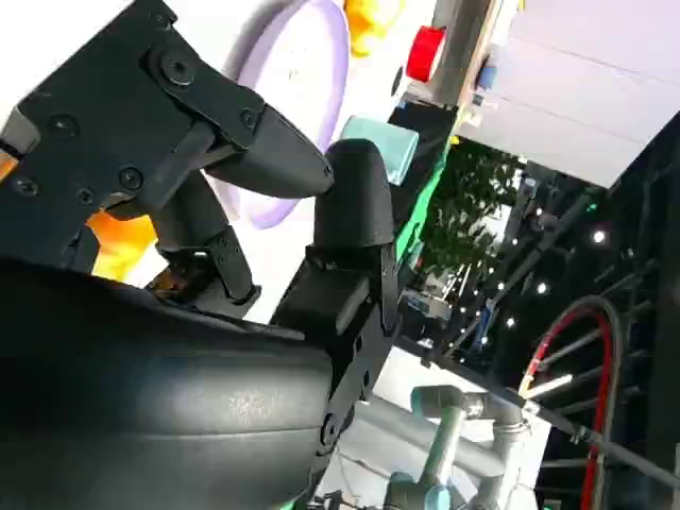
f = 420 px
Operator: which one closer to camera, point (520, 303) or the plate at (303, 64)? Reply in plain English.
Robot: Between point (520, 303) and the plate at (303, 64), the one that comes first in depth is the plate at (303, 64).
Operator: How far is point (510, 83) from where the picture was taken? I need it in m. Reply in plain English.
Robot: The estimated depth of point (510, 83) from the camera is 2.088 m.
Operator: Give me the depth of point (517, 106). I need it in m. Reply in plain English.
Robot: The estimated depth of point (517, 106) from the camera is 2.186 m.
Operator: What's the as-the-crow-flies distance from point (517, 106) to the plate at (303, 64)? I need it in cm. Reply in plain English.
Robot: The real-world distance between point (517, 106) and the plate at (303, 64) is approximately 215.9 cm.
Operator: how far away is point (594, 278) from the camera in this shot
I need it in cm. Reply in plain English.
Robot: Seen from the camera, point (594, 278) lies at a depth of 432.0 cm.
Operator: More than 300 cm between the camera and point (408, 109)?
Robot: nope
